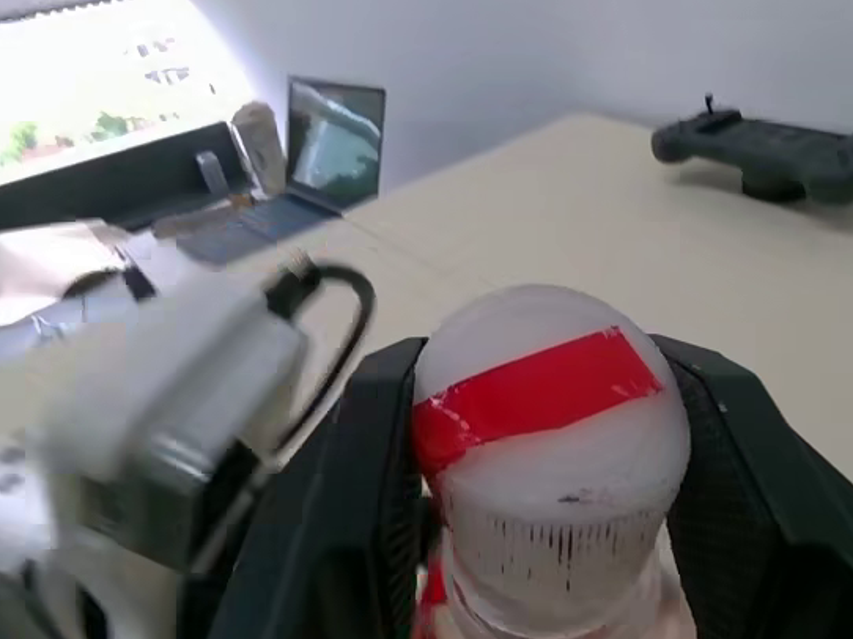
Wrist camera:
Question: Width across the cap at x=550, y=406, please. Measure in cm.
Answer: 3.2cm

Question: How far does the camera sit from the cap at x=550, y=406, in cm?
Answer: 7.2cm

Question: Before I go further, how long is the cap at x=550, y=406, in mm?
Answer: 48mm

